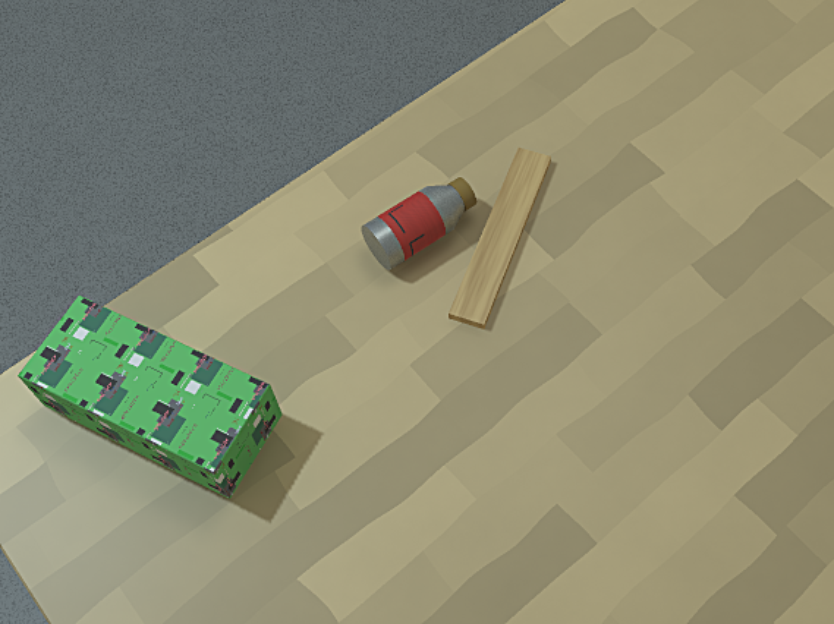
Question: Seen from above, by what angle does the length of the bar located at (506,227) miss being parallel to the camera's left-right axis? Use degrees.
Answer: 69 degrees

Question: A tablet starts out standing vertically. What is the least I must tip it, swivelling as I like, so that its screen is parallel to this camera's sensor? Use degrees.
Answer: 62 degrees

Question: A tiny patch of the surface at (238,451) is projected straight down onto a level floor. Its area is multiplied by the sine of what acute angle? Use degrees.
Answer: 0 degrees

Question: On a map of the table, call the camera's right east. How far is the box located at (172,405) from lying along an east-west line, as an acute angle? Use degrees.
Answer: 28 degrees

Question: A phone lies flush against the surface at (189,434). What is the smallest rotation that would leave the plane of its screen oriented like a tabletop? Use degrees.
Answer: 0 degrees

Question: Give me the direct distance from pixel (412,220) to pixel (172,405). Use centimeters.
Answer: 26cm

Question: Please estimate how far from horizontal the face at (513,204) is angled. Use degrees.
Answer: 0 degrees

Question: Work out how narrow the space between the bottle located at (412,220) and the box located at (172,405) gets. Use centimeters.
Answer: 16cm

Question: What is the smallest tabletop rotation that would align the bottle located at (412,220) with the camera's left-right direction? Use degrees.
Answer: 35 degrees

